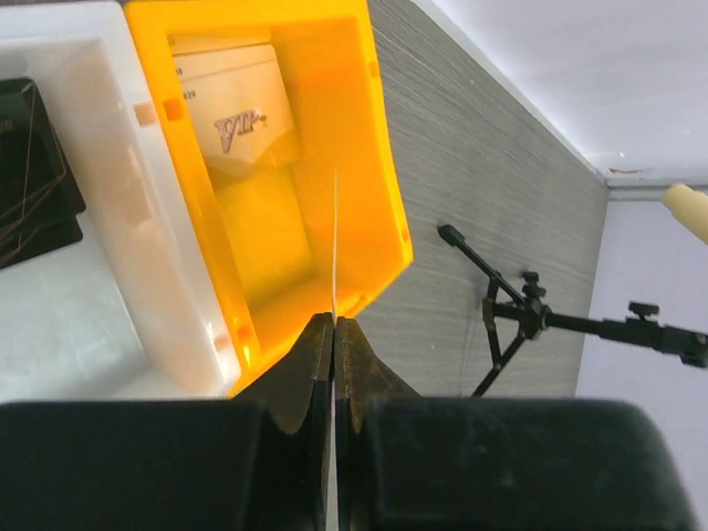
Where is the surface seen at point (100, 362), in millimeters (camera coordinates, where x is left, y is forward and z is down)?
(123, 227, 47)

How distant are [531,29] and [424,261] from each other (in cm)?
22.7

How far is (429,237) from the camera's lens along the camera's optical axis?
419 mm

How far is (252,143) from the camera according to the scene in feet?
0.832

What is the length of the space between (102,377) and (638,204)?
31.57 inches

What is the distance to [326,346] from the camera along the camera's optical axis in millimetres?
114

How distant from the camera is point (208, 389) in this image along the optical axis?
201 millimetres

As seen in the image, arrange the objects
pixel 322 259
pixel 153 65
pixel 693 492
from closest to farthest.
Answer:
1. pixel 153 65
2. pixel 322 259
3. pixel 693 492

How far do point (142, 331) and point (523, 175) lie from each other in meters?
0.447

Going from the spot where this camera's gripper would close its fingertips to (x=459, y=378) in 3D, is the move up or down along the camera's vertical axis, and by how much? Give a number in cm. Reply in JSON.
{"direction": "down", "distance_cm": 9.5}

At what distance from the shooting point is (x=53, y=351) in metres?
0.211

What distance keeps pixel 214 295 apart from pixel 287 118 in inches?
5.04

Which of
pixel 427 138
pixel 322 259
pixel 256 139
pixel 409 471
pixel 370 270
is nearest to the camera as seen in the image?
pixel 409 471

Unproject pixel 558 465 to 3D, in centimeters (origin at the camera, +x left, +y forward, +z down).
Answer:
(-1.3, 3.1, 1.3)

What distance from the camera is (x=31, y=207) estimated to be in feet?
0.595

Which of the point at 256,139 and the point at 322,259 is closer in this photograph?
the point at 256,139

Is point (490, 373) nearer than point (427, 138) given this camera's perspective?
No

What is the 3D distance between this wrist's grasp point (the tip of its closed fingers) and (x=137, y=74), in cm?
10.3

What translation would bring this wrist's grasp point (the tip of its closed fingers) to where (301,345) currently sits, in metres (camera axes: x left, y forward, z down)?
(0.005, -0.034, 0.001)

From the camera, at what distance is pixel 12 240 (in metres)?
0.178

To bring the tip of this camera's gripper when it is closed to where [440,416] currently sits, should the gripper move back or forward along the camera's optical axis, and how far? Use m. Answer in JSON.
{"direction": "back", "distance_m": 0.116}

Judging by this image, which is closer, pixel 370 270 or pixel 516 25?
pixel 370 270

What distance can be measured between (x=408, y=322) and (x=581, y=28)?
0.952 ft

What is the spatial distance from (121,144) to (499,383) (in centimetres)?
49.0

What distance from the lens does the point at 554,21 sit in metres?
0.406

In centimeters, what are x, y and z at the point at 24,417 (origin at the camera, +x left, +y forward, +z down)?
(2.3, 3.2, 1.1)

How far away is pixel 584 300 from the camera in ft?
2.398
